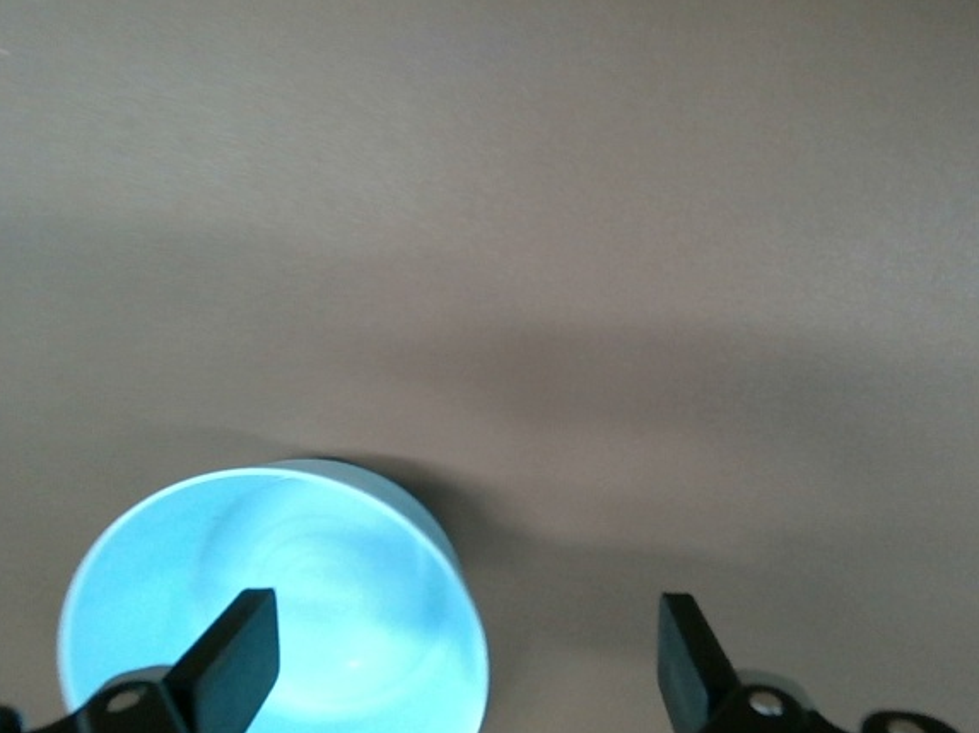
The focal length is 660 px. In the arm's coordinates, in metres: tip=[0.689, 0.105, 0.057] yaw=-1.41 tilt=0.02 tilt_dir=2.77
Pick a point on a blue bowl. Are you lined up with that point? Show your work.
Blue bowl: at (380, 691)
Spot straight below the gripper: (486, 524)
Offset right in the picture ≈ -0.038 m
Offset up in the picture ≈ -0.059 m
Picture right, in the arm's axes = (cos(yaw), sin(yaw)) = (cos(-1.41), sin(-1.41)) = (0.160, -0.987)
Picture up, in the arm's axes = (-sin(yaw), cos(yaw)) = (0.987, 0.160)
Move = offset right × picture right + offset up × picture up = -0.038 × (0.160, -0.987) + (-0.059) × (0.987, 0.160) = (-0.064, 0.028) m
Target = tip + move = (0.689, 0.105) + (-0.064, 0.028) = (0.625, 0.133) m
Distance to move = √((-0.064)² + 0.028²) = 0.070 m
Lined up (within 0.02 m)? 0.070 ≥ 0.02, so no
